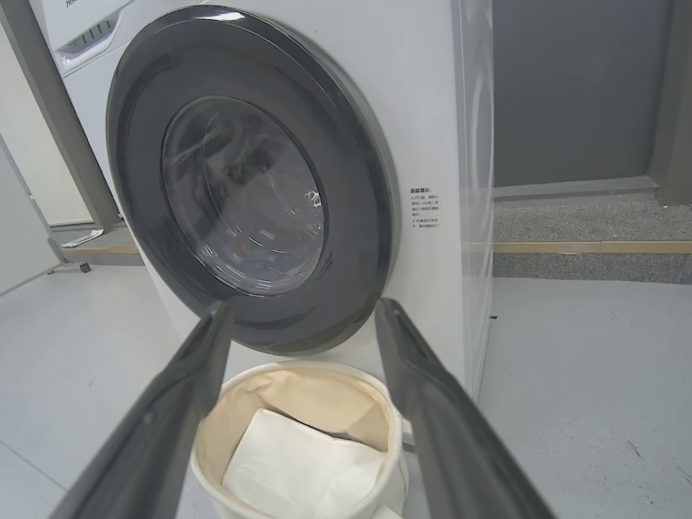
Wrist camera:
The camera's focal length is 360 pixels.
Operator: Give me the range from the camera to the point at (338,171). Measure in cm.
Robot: I'd estimate 39.2 centimeters.
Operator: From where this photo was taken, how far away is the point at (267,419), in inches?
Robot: It's roughly 23.4 inches from the lens.
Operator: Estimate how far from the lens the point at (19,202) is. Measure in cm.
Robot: About 156.8 centimeters from the camera.
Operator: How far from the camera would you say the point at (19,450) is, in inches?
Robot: Maybe 29.1 inches.
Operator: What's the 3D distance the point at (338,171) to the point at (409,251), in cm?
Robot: About 12.9 centimeters.
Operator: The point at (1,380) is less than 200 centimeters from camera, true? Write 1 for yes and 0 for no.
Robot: 1
